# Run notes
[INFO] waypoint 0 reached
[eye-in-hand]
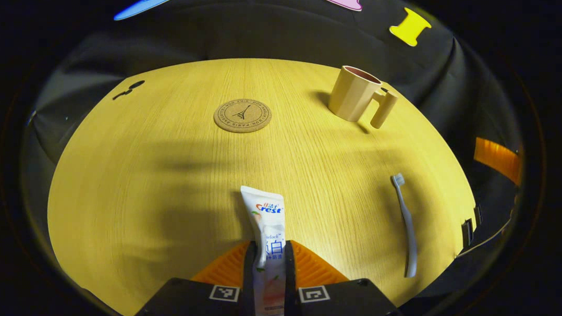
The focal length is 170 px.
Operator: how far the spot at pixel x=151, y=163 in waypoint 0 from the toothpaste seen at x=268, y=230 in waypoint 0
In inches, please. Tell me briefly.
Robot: roughly 7.0 in
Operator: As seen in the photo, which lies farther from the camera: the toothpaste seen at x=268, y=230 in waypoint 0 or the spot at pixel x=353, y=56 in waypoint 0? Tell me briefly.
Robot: The spot at pixel x=353, y=56 in waypoint 0.
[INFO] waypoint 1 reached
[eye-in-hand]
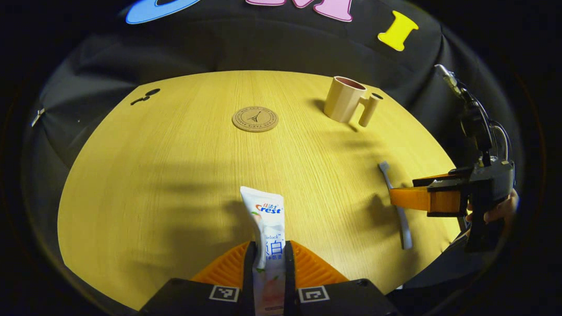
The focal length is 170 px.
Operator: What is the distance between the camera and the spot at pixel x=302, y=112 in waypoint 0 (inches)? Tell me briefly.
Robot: The spot at pixel x=302, y=112 in waypoint 0 sits about 11.0 in away.
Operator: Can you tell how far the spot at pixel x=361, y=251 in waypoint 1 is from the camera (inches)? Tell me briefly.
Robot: 6.7 in from the camera.
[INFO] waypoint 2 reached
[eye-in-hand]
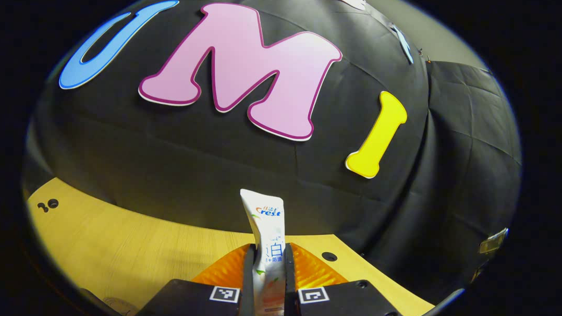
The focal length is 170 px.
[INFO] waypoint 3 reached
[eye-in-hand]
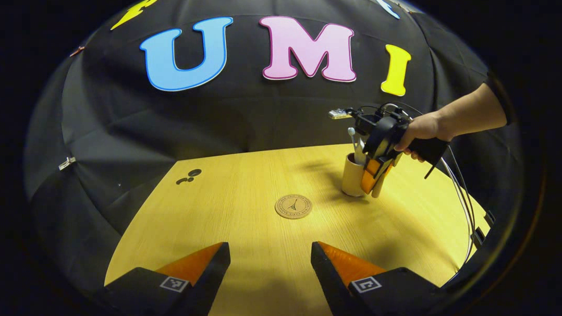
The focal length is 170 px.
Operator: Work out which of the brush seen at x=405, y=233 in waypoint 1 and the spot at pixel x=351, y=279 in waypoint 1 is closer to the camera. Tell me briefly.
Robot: Should be the spot at pixel x=351, y=279 in waypoint 1.
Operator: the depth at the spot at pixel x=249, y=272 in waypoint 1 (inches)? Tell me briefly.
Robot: Approximately 3.0 in.
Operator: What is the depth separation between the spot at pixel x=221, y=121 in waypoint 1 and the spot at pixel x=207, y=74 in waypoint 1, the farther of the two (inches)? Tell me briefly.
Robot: 7.0 in, approximately.
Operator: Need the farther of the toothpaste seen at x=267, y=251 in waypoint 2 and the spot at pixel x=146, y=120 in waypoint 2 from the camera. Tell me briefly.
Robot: Looks like the spot at pixel x=146, y=120 in waypoint 2.
